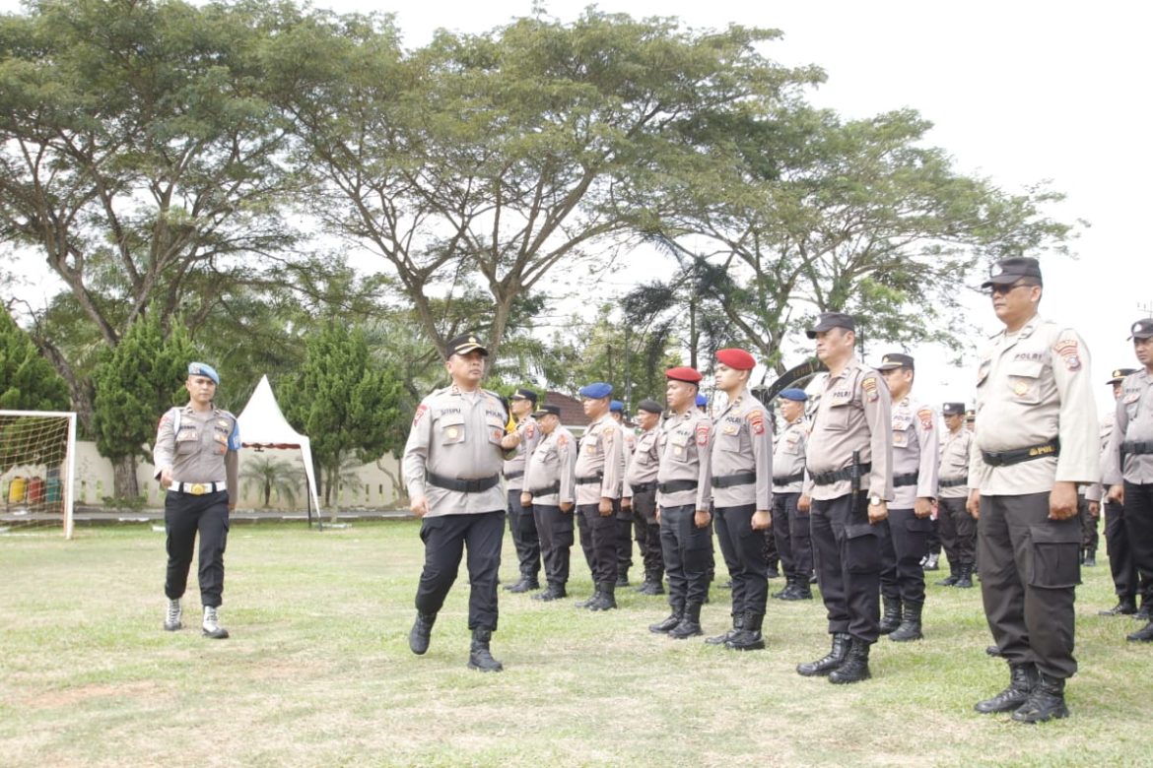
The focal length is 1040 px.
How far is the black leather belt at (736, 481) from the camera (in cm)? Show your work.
Endpoints: (711, 483), (755, 476)
True size ≈ 29.0 cm
Apparent size = sqrt((755 - 711)^2 + (483 - 476)^2) = 45 px
Distance from the camera = focal length * true size / apparent size = 1040 * 29.0 / 45 = 670.2 cm
